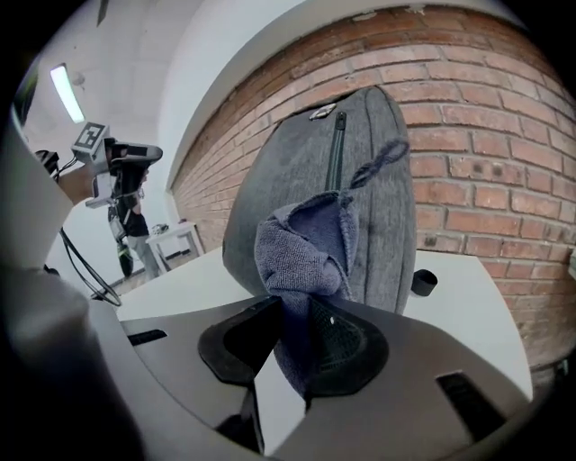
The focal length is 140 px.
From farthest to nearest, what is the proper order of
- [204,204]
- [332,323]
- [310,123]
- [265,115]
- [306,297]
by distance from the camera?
[204,204], [265,115], [310,123], [306,297], [332,323]

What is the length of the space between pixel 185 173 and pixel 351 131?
5.611 ft

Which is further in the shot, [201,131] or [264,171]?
[201,131]

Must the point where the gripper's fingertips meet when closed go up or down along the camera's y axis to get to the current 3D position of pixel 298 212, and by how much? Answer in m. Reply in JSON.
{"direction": "up", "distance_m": 0.066}

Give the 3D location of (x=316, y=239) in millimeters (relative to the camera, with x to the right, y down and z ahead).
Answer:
(17, 8, 105)

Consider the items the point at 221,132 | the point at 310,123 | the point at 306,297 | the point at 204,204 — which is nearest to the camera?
the point at 306,297

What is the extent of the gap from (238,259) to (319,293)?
139 millimetres

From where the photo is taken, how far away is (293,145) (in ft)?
0.556

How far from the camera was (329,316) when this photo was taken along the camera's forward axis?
75 mm

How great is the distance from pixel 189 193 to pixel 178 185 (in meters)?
0.674

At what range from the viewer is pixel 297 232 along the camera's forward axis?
0.336 feet

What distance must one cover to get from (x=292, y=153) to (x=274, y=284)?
147 millimetres

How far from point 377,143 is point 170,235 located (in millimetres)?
1859

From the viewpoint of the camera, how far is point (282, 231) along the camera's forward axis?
101mm

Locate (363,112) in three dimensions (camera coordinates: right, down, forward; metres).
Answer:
(0.089, -0.151, 0.132)

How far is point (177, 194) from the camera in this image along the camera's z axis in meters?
1.805

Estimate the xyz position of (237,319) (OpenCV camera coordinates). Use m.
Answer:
(-0.032, 0.050, 0.065)

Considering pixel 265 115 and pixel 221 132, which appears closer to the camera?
pixel 265 115

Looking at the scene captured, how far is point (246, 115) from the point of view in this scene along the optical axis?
456mm

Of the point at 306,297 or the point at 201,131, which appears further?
the point at 201,131

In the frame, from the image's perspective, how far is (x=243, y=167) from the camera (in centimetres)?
56.4

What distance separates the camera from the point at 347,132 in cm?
12.6

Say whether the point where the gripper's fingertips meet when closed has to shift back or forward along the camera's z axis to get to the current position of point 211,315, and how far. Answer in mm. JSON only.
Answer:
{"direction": "back", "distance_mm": 43}

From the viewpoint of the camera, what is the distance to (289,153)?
0.529 ft

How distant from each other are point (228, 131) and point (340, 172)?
0.724 meters

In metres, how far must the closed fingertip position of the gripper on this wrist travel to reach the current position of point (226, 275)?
0.292

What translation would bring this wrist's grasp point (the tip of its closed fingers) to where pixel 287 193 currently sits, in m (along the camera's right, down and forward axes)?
(0.001, -0.089, 0.025)
